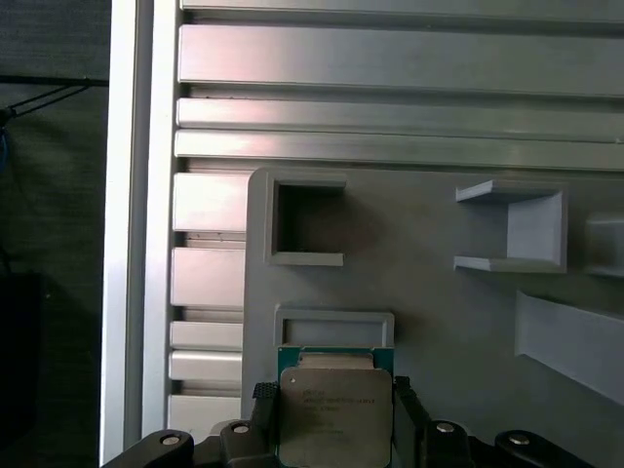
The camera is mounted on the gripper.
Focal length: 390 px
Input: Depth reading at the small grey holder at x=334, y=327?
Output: 7.5 inches
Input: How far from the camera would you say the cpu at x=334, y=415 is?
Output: 5.6 inches
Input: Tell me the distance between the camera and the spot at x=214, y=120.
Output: 8.2 inches
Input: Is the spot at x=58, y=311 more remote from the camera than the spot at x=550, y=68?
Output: Yes
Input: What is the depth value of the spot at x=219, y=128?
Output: 8.2 inches
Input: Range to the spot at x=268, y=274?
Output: 7.8 inches
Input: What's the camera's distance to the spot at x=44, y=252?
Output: 41.5 inches
